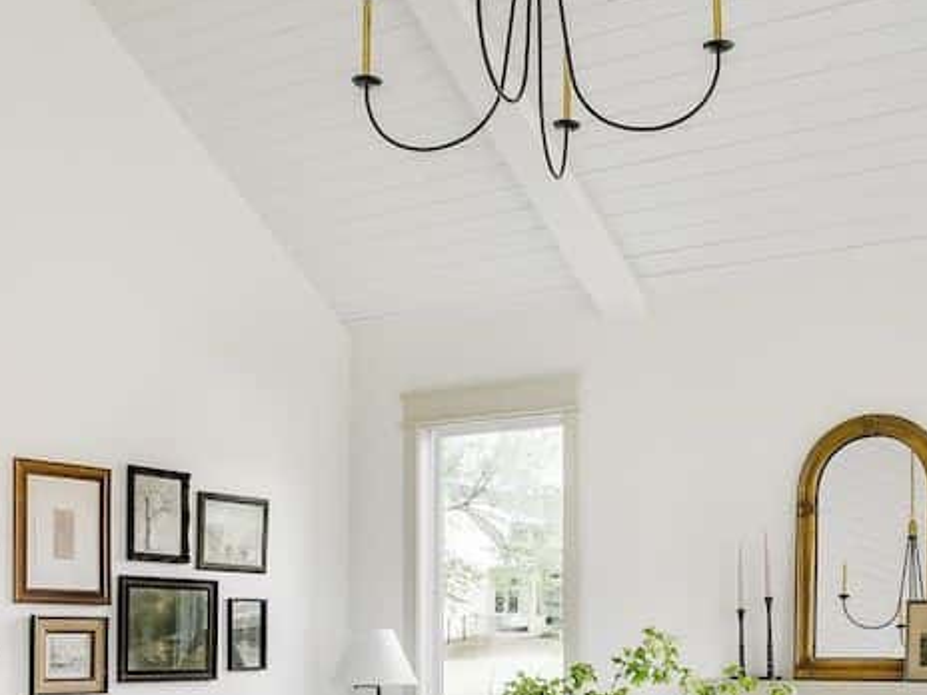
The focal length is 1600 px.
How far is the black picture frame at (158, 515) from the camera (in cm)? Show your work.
Edges: (158, 468), (158, 563)
Physical size ≈ 36.9 cm
Apparent size = 563 - 468 = 95 px
Distance from the camera = focal length * physical size / apparent size = 1600 * 36.9 / 95 = 621.5 cm
